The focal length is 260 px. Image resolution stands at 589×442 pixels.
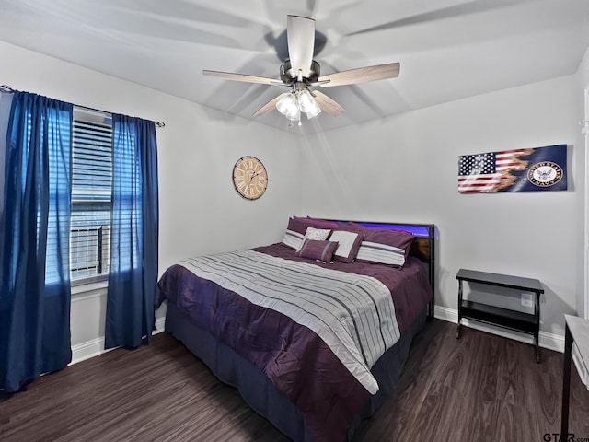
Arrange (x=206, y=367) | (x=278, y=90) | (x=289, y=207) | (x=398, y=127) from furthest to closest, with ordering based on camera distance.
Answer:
1. (x=289, y=207)
2. (x=398, y=127)
3. (x=278, y=90)
4. (x=206, y=367)

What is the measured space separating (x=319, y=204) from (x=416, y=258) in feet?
5.78

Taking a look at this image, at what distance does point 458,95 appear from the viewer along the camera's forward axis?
2.80 meters

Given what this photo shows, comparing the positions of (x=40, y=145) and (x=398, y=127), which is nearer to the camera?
(x=40, y=145)

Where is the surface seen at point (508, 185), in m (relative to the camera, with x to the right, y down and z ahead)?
(2.20, -0.36, 2.64)

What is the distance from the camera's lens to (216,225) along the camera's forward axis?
3348 mm

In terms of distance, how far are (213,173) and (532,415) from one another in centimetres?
355

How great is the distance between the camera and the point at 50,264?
2.09 metres

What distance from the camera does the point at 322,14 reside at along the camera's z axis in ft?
5.35

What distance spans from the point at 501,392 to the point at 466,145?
2.38 m

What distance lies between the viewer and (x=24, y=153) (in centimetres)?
195

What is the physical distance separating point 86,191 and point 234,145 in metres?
1.74

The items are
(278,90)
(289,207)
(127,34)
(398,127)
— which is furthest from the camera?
(289,207)

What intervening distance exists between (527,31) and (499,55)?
285 mm

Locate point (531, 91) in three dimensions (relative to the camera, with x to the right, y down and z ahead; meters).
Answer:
(2.32, -1.27, 2.53)

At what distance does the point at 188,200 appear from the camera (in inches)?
120

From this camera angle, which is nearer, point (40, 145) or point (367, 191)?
point (40, 145)

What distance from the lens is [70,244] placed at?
7.34 feet

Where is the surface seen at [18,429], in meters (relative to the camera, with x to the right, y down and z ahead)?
(-1.71, 1.29, 1.60)

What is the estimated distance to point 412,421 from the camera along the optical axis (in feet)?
5.37

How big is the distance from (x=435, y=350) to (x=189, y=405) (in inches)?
85.3

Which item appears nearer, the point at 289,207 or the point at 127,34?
the point at 127,34

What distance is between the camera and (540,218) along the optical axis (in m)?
2.51
